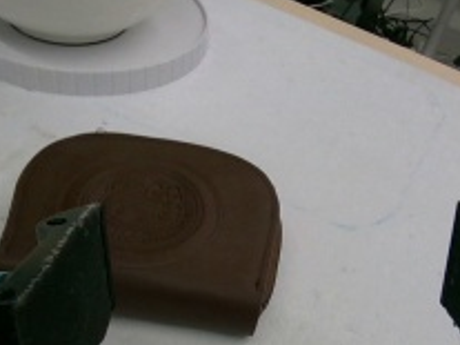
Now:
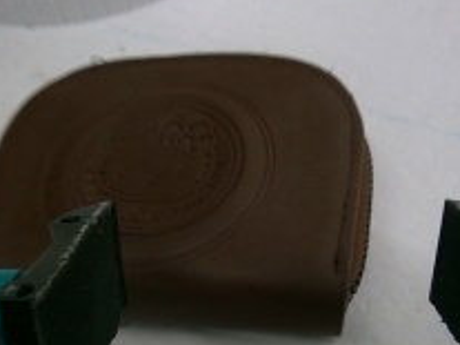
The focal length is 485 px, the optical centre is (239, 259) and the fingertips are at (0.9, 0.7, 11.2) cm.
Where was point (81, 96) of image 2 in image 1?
[87, 153]
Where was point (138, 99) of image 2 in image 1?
[130, 162]
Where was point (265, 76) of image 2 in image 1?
[219, 164]
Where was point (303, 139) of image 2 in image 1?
[242, 207]
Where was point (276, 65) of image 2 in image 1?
[227, 158]
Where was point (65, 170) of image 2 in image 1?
[75, 201]
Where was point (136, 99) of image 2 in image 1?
[129, 162]
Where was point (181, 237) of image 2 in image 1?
[157, 256]
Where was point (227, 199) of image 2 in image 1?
[190, 237]
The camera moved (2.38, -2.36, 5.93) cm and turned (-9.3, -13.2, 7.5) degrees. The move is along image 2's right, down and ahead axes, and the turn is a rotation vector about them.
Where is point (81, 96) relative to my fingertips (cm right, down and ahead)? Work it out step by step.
Match in image 1: (87, 153)
Lens distortion: small
Without the rotation = (87, 153) rotated by (9.3, 13.2, -7.5) degrees = (182, 88)
Disparity in x = 182 − 81 = 101 px
Pixels from centre = 182 − 239 = -57 px
Depth = (focal length × move right − pixels from centre × move ahead) / disparity = (485 × 2.38 − (-57) × 5.93) / 101 = (1154.3 − (-338.01)) / 101 = 1492.31 / 101 = 14.8 cm
Right of the camera = (x − centre x) × depth / focal length = (81 − 239) × 14.8 / 485 = -4.8 cm
Down from the camera = (y − centre y) × depth / focal length = (96 − 259) × 14.8 / 485 = -5.0 cm
From the fingertips = (right, down, depth) − fingertips = (-4.8, -5.0, 14.8) − (0.9, 0.7, 11.2) = (-5.7, -5.7, 3.6) cm
Between the fingers? no
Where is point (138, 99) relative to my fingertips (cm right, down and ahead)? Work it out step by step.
Match in image 1: (130, 162)
Lens distortion: small
Without the rotation = (130, 162) rotated by (9.3, 13.2, -7.5) degrees = (224, 89)
Disparity in x = 224 − 138 = 86 px
Pixels from centre = 224 − 239 = -15 px
Depth = (focal length × move right − pixels from centre × move ahead) / disparity = (485 × 2.38 − (-15) × 5.93) / 86 = (1154.3 − (-88.95)) / 86 = 1243.25 / 86 = 14.5 cm
Right of the camera = (x − centre x) × depth / focal length = (138 − 239) × 14.5 / 485 = -3.0 cm
Down from the camera = (y − centre y) × depth / focal length = (99 − 259) × 14.5 / 485 = -4.8 cm
From the fingertips = (right, down, depth) − fingertips = (-3.0, -4.8, 14.5) − (0.9, 0.7, 11.2) = (-3.9, -5.5, 3.3) cm
Between the fingers? no
